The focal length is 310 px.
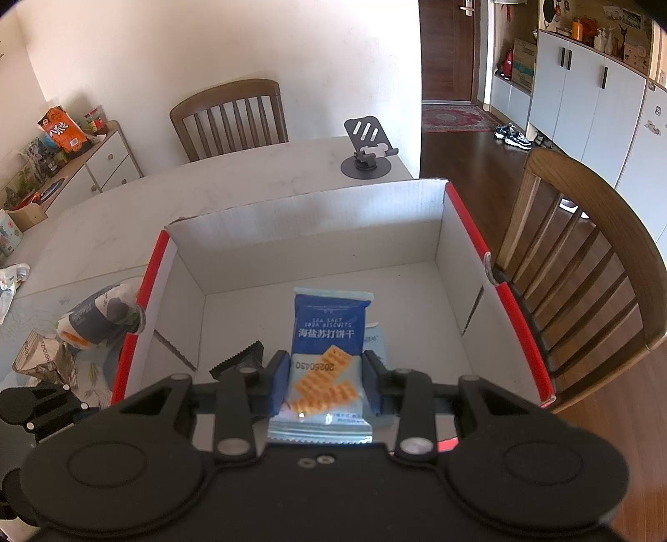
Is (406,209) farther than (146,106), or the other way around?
(146,106)

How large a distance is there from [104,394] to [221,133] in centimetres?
115.3

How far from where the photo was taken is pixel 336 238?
0.307m

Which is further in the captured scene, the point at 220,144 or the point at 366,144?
the point at 220,144

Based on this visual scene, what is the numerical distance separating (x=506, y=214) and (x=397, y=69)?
0.976 m

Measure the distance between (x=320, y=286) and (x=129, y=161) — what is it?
130.6 cm

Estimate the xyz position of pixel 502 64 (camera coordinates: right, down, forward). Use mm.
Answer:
(1515, -1910, 1848)

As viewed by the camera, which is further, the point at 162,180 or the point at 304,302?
the point at 162,180

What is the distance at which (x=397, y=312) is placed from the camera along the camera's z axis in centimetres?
30.7

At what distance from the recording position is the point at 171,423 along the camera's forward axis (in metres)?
0.060

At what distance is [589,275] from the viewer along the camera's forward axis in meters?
0.442

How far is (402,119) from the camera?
45.71 inches

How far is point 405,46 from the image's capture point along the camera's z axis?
0.900m

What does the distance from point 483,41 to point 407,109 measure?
6.484 ft

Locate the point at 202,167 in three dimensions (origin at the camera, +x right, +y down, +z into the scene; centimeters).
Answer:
(-25.9, -24.4, 57.4)

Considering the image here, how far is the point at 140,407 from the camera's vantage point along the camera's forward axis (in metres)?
0.068

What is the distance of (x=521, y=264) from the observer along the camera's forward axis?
642 mm

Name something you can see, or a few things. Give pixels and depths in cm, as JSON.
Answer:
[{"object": "crumbly cracker pack", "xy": [327, 355], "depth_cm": 15.0}, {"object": "box", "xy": [304, 225], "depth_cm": 29.2}]
